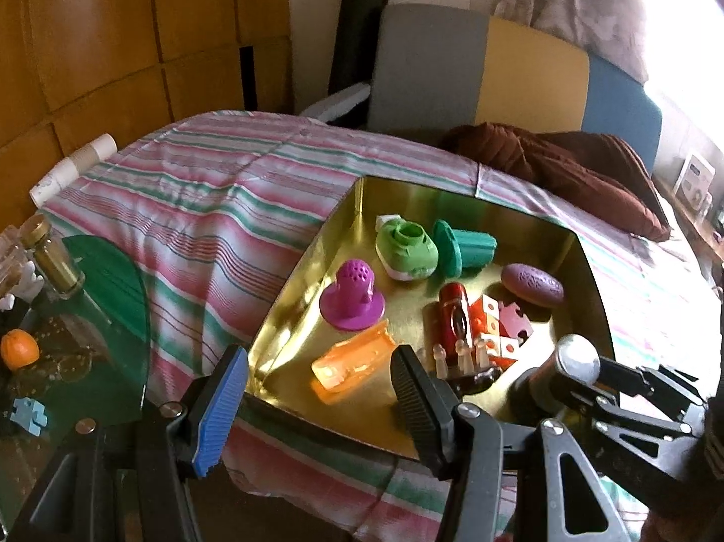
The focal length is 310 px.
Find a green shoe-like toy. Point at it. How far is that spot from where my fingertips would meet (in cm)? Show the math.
Where the fingertips would meet: pixel (318, 347), depth ~ 13.1 cm
Green shoe-like toy: pixel (406, 246), depth ~ 26.1 cm
Ahead = object depth - fingertip depth = 26.1 - 13.1 = 13.0 cm
Right of the fingertips ~ 7.6 cm
Down from the fingertips ~ -5.3 cm
Straight-line distance = sqrt(ahead**2 + right**2 + down**2) = sqrt(13.0**2 + 7.6**2 + (-5.3)**2) = 16.0 cm
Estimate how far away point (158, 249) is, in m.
0.323
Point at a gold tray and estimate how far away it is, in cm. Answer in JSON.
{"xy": [577, 280], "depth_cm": 24.3}
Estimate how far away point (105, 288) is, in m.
0.289
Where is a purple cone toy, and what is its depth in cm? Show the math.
Pixel: (353, 291)
Edges: (335, 327), (374, 273)
Size in pixels = sqrt((374 - 335)**2 + (327 - 273)**2) = 67 px
Actual size ~ 5.5 cm
Depth = focal length * actual size / size in pixels = 310 * 5.5 / 67 = 25.4 cm
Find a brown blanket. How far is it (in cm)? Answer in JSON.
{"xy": [565, 169], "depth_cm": 40.3}
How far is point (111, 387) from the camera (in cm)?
21.0
